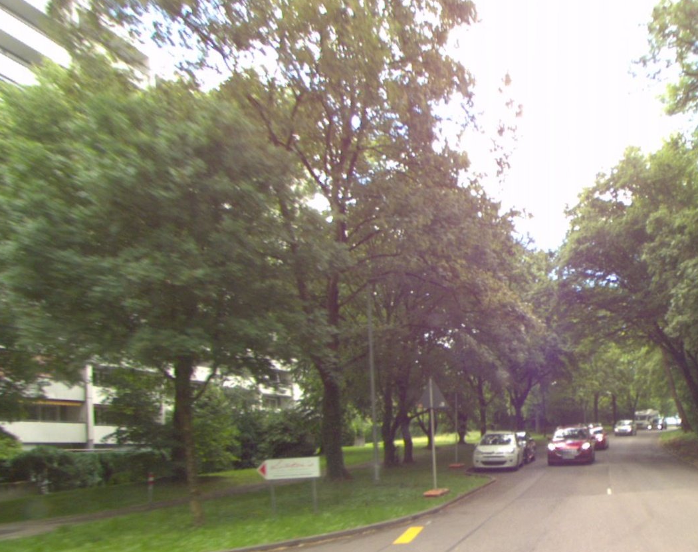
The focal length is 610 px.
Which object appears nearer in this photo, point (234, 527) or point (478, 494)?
point (234, 527)

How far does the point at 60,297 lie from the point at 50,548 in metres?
4.32

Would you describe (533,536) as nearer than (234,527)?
Yes

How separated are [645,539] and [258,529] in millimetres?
7152

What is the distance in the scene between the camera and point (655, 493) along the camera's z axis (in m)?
13.3

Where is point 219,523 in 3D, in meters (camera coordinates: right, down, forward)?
(-2.77, 5.28, 13.58)

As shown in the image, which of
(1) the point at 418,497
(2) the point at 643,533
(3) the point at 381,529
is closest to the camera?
(2) the point at 643,533

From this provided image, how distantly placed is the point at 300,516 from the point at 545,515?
5.48 meters

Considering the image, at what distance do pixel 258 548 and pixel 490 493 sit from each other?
7824 mm

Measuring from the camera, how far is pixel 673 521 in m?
9.22

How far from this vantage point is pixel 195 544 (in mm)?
10631

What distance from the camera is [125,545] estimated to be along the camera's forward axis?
11.5 metres

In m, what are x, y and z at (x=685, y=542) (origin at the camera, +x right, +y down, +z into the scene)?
(4.78, 3.72, 7.42)

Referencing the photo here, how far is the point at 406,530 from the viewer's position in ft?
34.6

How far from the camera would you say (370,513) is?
12749 mm

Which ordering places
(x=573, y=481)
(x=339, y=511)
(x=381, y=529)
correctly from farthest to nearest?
1. (x=573, y=481)
2. (x=339, y=511)
3. (x=381, y=529)

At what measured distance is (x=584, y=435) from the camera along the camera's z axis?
25.0 meters

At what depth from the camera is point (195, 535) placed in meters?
12.2

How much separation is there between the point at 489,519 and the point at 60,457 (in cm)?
2490

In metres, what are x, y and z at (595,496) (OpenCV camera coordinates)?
(5.95, 5.27, 13.58)

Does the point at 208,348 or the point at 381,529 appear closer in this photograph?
the point at 381,529

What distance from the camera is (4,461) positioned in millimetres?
31600

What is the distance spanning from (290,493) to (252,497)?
112 centimetres
